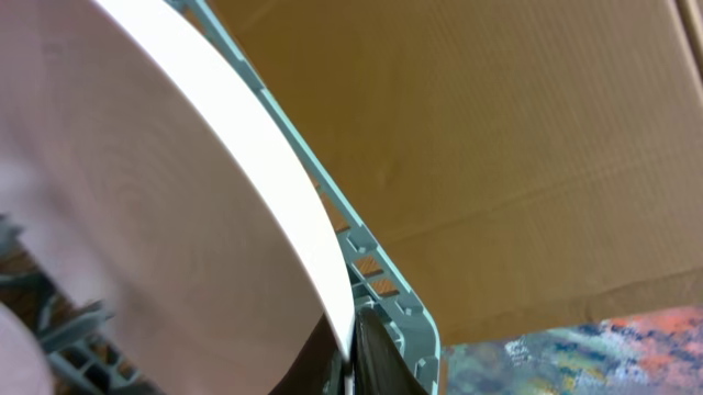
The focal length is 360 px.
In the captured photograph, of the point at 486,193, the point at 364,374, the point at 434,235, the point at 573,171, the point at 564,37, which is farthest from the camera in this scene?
the point at 434,235

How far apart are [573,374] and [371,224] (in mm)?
385

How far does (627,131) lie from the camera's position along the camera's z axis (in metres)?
0.39

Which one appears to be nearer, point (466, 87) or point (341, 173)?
point (466, 87)

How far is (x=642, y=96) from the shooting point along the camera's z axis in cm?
36.9

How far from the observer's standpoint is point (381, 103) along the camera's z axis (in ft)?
1.54

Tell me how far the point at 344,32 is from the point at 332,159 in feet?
0.56

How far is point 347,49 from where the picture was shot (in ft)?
1.50

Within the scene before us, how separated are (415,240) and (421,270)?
0.174 feet

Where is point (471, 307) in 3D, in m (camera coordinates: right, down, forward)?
(0.189, 0.172, 0.546)

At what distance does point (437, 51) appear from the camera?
42.1 centimetres

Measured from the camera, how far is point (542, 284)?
1.614 feet

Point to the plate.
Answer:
(144,198)

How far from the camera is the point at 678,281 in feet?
1.42

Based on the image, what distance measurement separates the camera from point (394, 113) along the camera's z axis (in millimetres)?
468

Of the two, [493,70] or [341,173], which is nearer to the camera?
[493,70]

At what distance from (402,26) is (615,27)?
218 millimetres

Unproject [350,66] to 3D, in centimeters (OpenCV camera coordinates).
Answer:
(0.3, -16.9, 46.3)
